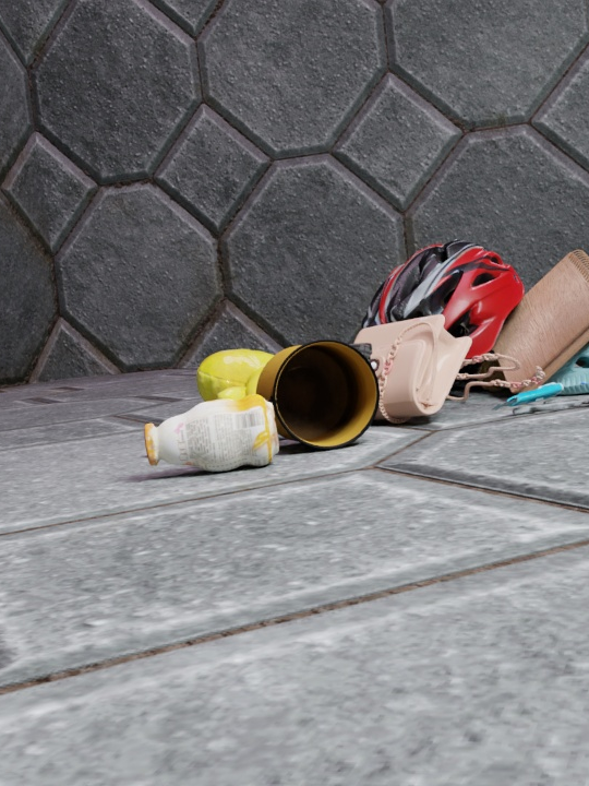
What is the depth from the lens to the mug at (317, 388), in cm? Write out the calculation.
Opposite edges: (255, 391), (379, 391)
Real size across the line of sight: about 11.8 cm
Size in the image = 379 - 255 = 124 px
Focal length: about 1000 px
Distance = focal length * real size / size in the image = 1000 * 11.8 / 124 = 95.2 cm
